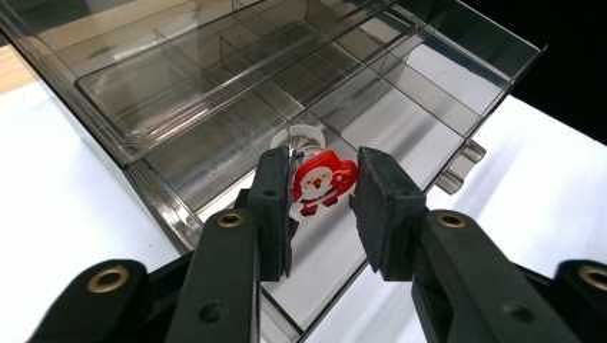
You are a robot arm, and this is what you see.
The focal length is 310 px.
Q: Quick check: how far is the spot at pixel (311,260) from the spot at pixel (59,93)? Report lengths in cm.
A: 15.4 cm
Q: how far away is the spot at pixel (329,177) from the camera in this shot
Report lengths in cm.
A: 10.8 cm
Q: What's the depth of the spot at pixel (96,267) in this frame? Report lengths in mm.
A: 61 mm
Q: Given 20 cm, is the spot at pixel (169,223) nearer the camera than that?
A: yes
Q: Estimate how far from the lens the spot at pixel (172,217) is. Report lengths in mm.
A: 109 mm
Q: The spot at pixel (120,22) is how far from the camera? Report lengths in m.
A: 0.195 m
